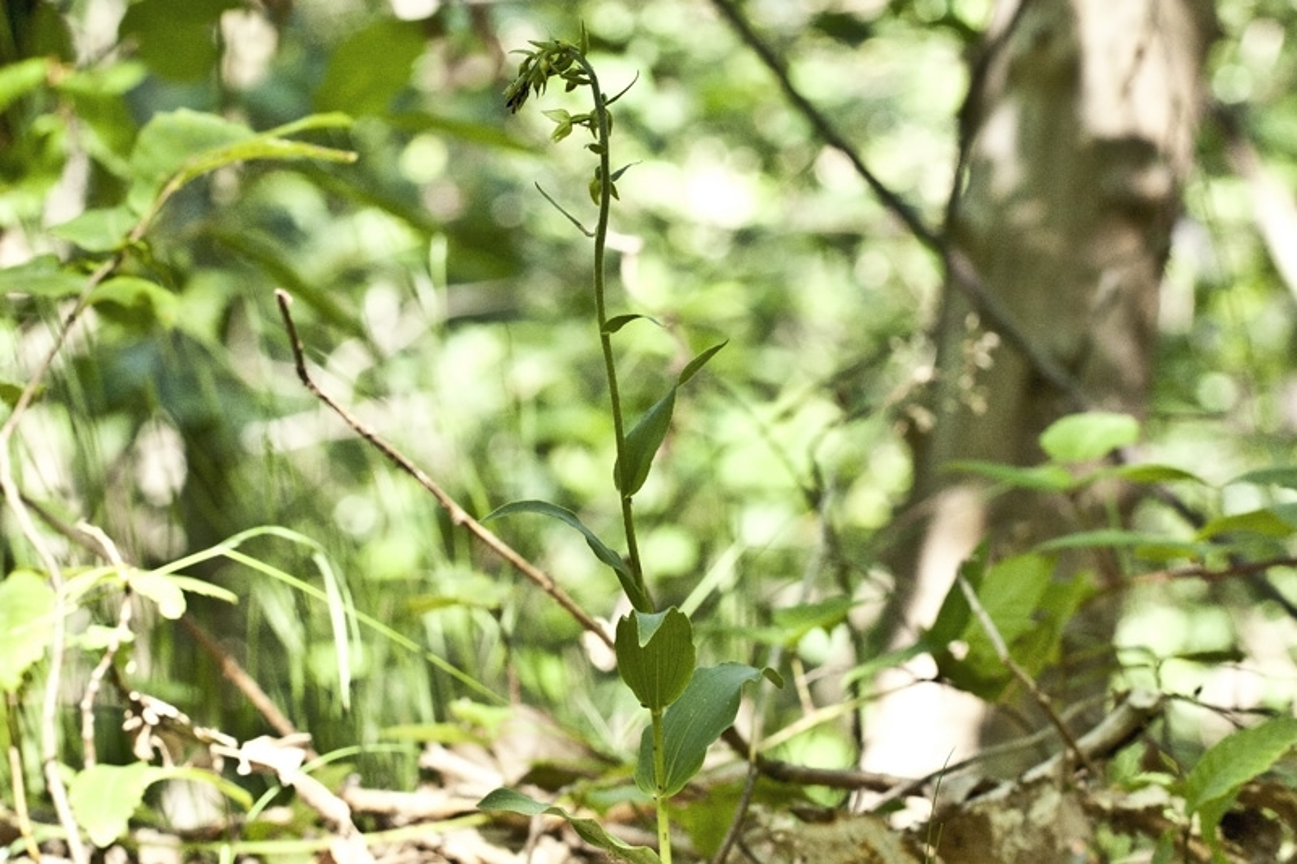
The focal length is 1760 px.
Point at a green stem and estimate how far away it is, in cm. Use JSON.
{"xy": [603, 334], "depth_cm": 69.4}
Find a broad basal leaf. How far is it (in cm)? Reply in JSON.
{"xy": [694, 725], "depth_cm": 72.9}
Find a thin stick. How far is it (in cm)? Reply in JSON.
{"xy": [433, 487], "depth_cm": 80.5}
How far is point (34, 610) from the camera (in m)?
0.83
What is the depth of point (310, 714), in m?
1.09
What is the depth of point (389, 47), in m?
1.16
